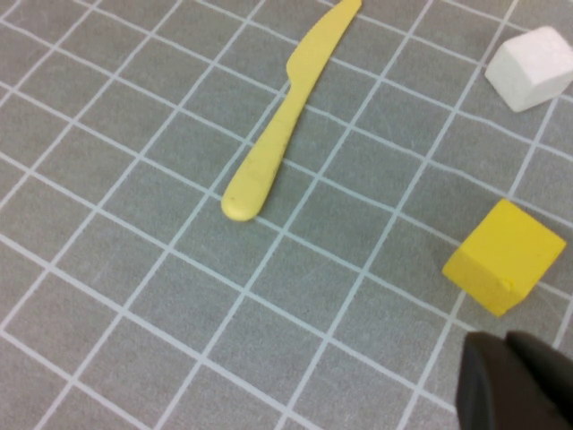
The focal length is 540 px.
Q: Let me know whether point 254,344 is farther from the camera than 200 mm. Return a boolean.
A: true
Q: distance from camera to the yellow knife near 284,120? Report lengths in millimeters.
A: 306 mm
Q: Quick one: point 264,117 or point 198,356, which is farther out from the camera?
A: point 264,117
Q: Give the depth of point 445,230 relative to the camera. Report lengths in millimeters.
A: 281 mm
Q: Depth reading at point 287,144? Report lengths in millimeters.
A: 305 mm
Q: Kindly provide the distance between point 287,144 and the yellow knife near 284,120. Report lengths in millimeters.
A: 14 mm
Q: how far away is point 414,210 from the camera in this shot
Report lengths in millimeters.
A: 286 mm
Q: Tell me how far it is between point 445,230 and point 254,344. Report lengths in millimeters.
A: 114 mm
